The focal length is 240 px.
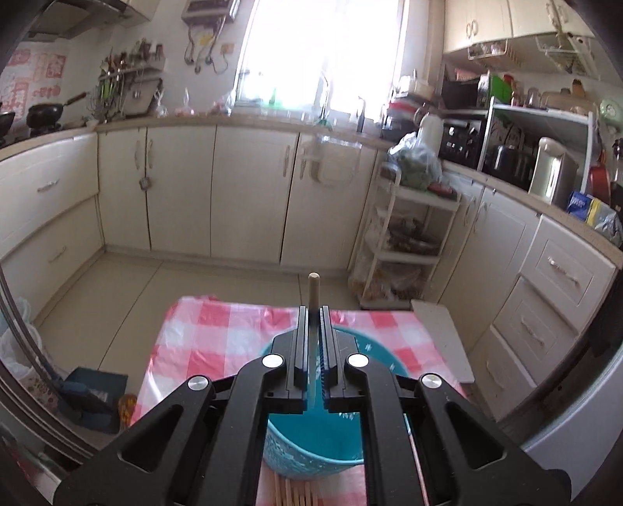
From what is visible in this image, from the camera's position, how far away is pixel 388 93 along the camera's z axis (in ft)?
4.354

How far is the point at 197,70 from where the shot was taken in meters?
1.096

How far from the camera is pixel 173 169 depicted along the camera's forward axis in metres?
0.940

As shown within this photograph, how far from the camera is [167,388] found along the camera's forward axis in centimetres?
24.4

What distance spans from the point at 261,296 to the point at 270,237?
293 millimetres

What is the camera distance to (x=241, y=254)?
1209 mm

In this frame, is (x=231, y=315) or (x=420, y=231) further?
(x=420, y=231)

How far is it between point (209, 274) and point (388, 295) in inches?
35.71

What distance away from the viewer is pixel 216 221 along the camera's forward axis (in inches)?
43.35

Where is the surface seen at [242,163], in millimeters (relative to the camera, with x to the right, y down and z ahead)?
(-298, -395, 982)

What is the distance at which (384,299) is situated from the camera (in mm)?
1087

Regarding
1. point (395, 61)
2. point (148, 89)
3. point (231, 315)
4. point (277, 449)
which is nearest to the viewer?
point (277, 449)

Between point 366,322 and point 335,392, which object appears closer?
point 335,392

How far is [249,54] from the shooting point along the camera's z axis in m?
1.155

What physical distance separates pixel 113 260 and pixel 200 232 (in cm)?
61.4

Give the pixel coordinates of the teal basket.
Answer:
(312, 444)

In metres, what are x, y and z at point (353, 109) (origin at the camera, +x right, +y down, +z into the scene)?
(0.296, -0.985, 1.414)

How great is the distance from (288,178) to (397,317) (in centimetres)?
78.2
